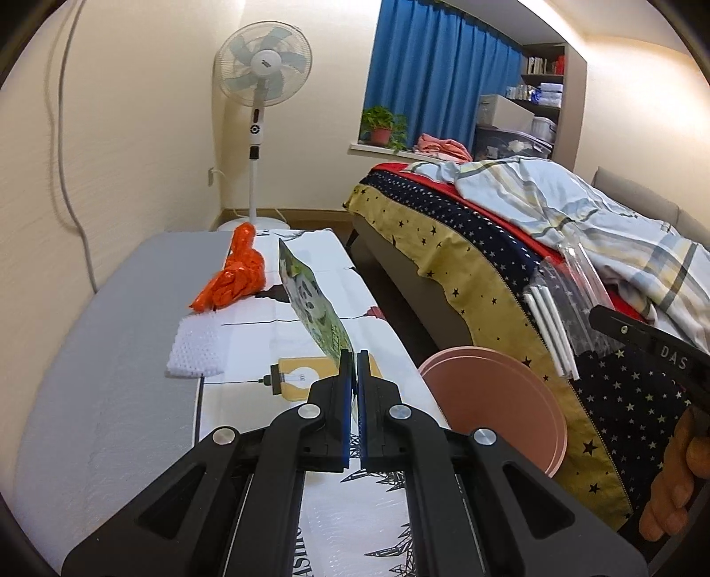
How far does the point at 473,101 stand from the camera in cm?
194.7

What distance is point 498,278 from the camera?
0.444m

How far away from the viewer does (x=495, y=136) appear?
6.407ft

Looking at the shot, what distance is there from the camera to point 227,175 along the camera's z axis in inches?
52.09

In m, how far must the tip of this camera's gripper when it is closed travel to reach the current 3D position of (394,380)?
0.172

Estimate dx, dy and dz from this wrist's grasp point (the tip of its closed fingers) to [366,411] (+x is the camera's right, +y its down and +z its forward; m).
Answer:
(0.004, 0.004, -0.048)

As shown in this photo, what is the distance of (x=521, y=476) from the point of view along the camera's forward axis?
0.160 ft

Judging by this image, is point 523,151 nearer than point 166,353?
No

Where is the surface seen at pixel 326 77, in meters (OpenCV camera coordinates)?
(-0.160, -1.172, 1.171)

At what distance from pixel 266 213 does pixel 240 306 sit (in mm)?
1298

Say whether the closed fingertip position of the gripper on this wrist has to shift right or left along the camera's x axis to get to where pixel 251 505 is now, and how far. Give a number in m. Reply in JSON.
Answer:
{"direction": "left", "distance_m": 0.022}

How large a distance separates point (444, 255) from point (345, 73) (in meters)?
1.306

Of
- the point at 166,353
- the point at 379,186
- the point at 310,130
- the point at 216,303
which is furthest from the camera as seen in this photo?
the point at 310,130

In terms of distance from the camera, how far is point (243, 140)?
1252mm

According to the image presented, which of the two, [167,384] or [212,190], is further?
[212,190]

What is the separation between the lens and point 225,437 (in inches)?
2.45

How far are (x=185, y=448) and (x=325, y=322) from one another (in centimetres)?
18.5

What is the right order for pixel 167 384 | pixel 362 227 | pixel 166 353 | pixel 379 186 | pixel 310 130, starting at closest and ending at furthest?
1. pixel 167 384
2. pixel 166 353
3. pixel 379 186
4. pixel 362 227
5. pixel 310 130

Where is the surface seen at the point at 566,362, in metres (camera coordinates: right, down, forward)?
(0.159, 0.055, 0.155)

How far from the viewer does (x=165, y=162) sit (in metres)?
0.563

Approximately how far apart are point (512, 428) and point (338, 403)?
443mm

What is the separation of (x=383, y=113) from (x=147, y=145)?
157.1 cm

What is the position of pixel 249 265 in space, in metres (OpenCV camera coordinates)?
(-0.154, -0.035, 0.374)

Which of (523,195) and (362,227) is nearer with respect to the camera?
(523,195)

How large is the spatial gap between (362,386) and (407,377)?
21.3 cm

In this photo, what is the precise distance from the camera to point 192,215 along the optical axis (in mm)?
891

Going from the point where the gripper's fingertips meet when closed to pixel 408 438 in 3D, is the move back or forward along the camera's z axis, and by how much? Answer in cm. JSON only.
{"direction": "back", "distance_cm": 6.3}
